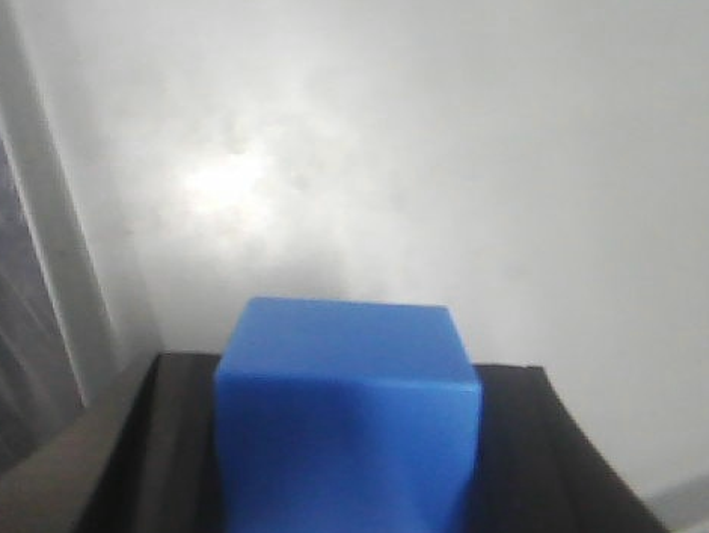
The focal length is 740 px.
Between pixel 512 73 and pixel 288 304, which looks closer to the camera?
pixel 288 304

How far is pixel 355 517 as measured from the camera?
0.333ft

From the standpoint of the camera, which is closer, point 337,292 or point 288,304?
point 288,304

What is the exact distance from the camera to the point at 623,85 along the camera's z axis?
0.243 m

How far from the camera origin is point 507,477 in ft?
0.293

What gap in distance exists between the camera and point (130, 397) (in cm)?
9.9

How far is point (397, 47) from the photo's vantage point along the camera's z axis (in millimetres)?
228

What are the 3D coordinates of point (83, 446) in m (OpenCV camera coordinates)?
(-0.031, 0.021, 0.087)

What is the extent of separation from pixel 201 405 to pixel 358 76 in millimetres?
149

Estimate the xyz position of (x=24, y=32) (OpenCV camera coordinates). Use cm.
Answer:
(-9.3, -6.6, 20.9)

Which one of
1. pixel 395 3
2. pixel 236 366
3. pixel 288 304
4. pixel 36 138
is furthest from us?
pixel 395 3

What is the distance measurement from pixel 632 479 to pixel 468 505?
0.546 feet

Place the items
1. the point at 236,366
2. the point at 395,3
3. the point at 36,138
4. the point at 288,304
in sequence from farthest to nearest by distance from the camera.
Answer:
1. the point at 395,3
2. the point at 36,138
3. the point at 288,304
4. the point at 236,366

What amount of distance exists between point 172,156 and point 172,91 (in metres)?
0.019

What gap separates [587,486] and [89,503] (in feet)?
0.178

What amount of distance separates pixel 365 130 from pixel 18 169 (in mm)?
99

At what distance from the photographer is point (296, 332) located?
0.354 ft

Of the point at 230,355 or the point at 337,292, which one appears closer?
the point at 230,355

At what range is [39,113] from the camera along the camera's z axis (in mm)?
209

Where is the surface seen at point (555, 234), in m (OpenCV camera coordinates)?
(0.063, -0.010, 0.239)

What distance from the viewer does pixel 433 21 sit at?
0.756 ft

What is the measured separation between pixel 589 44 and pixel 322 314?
16.6 cm

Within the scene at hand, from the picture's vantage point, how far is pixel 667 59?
9.67 inches
